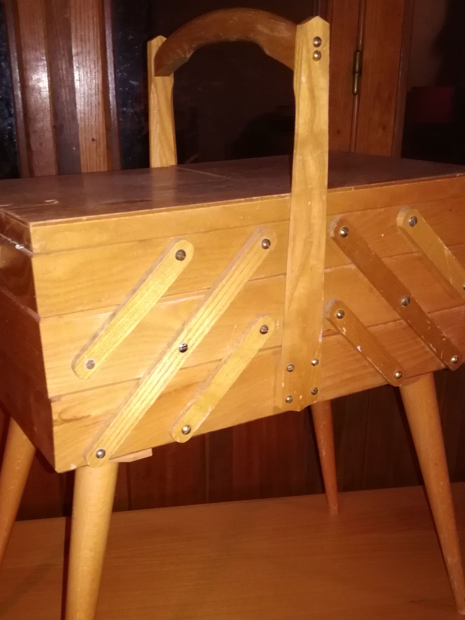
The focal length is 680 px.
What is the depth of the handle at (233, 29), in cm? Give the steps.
Edge pixels: (160, 45), (295, 37)
True size ≈ 11.5 cm
Apparent size = sqrt((295 - 160)^2 + (45 - 37)^2) = 135 px
Depth = focal length * true size / apparent size = 680 * 11.5 / 135 = 57.9 cm
